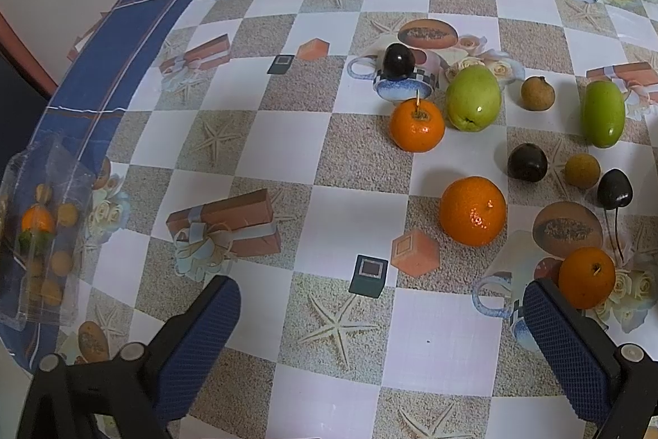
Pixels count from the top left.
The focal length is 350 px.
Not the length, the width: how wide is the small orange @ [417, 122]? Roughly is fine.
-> 4 centimeters
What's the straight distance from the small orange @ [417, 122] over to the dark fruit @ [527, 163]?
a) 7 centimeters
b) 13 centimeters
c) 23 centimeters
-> a)
